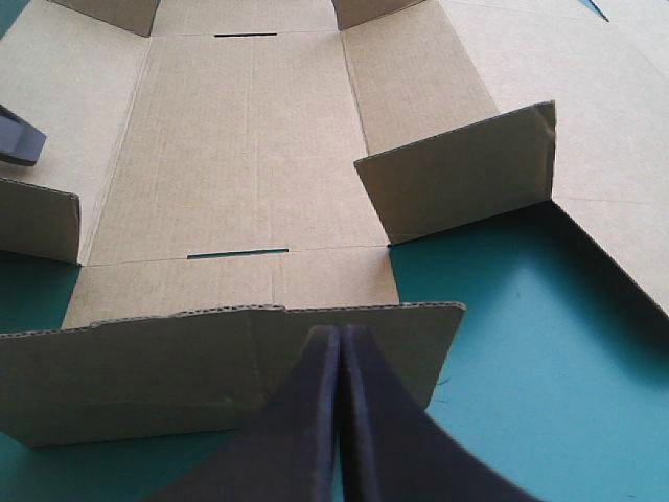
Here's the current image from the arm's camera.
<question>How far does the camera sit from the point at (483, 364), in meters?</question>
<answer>0.259 meters.</answer>
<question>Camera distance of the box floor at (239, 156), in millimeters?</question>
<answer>The camera is 367 millimeters from the box floor at (239, 156).</answer>
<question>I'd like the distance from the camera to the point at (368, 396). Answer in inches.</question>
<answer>3.4 inches.</answer>
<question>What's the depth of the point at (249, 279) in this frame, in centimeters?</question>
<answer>The camera is 29.3 centimeters from the point at (249, 279).</answer>
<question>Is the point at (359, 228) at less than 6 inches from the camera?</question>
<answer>no</answer>
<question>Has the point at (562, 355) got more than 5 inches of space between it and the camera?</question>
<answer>yes</answer>
